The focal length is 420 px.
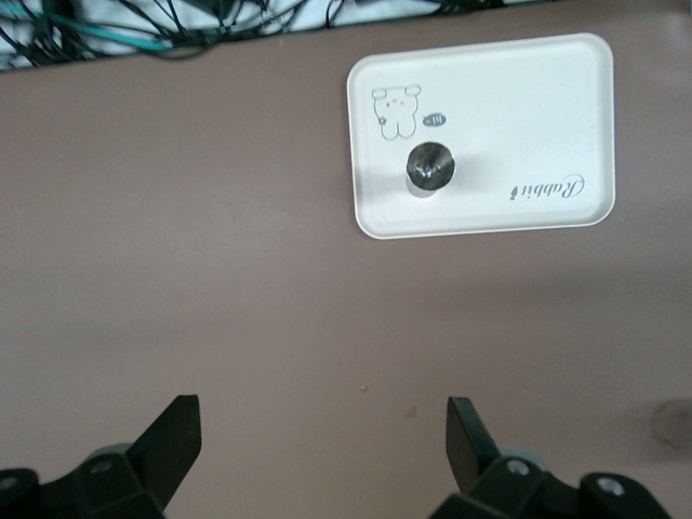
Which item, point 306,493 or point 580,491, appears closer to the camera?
point 580,491

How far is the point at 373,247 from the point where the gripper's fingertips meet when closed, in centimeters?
38.1

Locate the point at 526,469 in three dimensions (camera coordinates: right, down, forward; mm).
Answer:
(43, 51, 102)

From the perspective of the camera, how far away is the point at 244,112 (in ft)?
1.752

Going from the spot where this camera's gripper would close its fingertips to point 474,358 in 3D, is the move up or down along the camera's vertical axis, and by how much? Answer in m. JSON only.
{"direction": "down", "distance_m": 0.058}

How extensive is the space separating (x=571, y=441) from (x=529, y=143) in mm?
380

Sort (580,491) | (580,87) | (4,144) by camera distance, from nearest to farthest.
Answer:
(580,491), (580,87), (4,144)

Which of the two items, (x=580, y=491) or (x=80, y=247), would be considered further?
(x=80, y=247)

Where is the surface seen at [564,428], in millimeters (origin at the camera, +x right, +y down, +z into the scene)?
(275, 210, 531)

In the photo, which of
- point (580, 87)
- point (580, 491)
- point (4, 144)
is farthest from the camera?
point (4, 144)

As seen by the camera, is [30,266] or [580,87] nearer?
[580,87]

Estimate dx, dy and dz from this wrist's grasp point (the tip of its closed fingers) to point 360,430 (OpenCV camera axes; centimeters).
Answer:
(2.5, 16.0, 39.3)

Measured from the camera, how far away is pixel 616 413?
1.718 ft

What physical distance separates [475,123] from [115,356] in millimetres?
569

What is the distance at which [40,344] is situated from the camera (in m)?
0.589

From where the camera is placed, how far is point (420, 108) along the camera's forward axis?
51.1 cm

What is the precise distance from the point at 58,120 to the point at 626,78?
71.9cm

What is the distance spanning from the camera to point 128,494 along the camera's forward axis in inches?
3.54

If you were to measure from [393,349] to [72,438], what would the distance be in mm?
478

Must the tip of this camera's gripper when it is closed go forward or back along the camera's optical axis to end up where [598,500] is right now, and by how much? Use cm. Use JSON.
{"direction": "back", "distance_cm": 7.3}

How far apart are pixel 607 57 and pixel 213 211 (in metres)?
0.510

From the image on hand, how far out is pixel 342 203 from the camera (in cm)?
53.3

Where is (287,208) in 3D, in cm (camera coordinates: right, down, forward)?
(-8.0, -7.2, 54.0)

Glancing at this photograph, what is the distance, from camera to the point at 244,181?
54.1 centimetres

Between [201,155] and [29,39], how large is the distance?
0.906 feet

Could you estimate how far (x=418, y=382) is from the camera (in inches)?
21.40

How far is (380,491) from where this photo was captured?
1.843 feet
